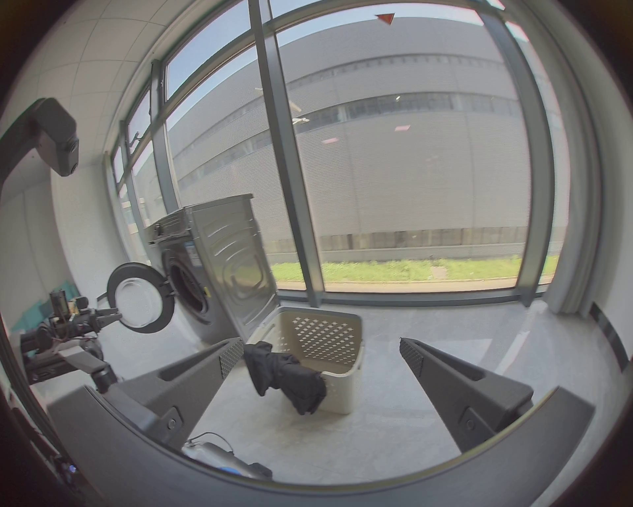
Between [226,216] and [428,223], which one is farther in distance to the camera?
[428,223]

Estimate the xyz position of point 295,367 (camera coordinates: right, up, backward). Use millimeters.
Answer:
(-63, -334, -443)

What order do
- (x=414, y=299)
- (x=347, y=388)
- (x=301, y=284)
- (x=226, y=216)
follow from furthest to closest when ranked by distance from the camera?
(x=301, y=284) → (x=414, y=299) → (x=226, y=216) → (x=347, y=388)

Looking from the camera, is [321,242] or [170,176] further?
[170,176]

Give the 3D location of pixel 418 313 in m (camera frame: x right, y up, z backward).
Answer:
(0.634, -0.374, -0.942)

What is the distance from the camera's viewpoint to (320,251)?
1.165 m

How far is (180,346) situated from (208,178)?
1.356 meters

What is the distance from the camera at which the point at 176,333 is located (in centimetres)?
109.1

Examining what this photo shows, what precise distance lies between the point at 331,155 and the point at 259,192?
1.781 ft

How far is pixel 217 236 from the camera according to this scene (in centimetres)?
65.9

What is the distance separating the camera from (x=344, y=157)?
862 mm

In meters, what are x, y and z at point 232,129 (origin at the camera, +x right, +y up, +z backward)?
(-0.603, 0.891, -0.992)

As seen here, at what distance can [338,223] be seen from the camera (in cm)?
104.3

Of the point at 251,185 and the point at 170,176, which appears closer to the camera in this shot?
the point at 251,185

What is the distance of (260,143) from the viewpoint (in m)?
0.973

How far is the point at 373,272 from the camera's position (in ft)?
3.549

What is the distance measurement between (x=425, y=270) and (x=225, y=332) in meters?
1.193

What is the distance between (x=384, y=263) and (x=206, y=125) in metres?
1.737

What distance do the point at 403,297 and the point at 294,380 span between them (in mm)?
894

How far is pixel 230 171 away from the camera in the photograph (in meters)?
1.135

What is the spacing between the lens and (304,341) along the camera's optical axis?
2.441 feet

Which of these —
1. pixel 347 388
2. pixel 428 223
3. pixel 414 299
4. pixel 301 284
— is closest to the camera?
pixel 347 388

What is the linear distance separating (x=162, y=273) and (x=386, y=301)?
1.428 m
